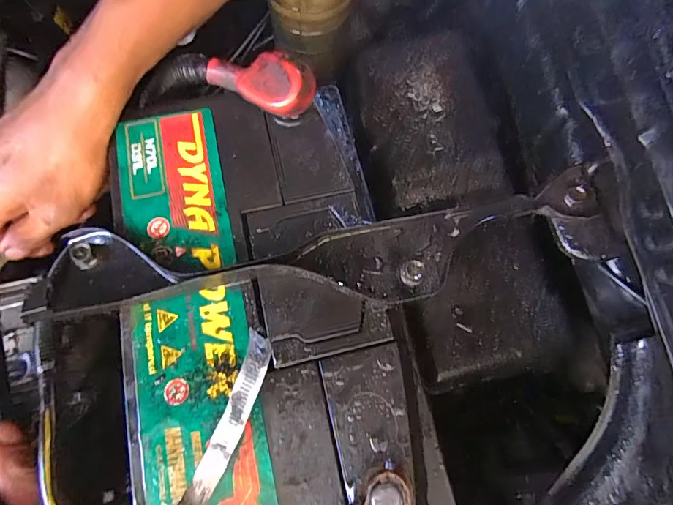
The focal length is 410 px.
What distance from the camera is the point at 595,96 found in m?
0.274

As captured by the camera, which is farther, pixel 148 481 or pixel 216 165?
pixel 216 165

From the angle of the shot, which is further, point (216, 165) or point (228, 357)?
point (216, 165)

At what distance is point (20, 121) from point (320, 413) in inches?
10.11

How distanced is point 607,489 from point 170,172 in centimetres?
32.4

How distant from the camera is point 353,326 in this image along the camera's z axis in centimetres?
25.0

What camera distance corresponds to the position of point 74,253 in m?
0.253

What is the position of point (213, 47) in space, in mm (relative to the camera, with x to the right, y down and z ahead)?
(-123, -204, 413)

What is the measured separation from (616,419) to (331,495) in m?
0.171

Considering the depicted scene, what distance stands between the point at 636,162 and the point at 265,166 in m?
0.240

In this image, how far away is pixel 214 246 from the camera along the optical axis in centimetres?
26.0

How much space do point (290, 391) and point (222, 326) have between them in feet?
0.180

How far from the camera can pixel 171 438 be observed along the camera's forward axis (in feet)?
0.743

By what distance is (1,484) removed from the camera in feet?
0.725

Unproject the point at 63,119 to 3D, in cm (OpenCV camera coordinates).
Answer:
(-17.2, -8.4, 26.1)

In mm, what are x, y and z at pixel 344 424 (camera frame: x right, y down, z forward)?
(4, 95, 231)

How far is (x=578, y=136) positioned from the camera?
29.8 cm

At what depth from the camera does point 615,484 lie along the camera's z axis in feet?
0.753

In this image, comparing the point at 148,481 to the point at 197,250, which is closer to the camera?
the point at 148,481

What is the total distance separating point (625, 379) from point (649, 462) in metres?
0.045

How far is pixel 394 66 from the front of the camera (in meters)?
0.397
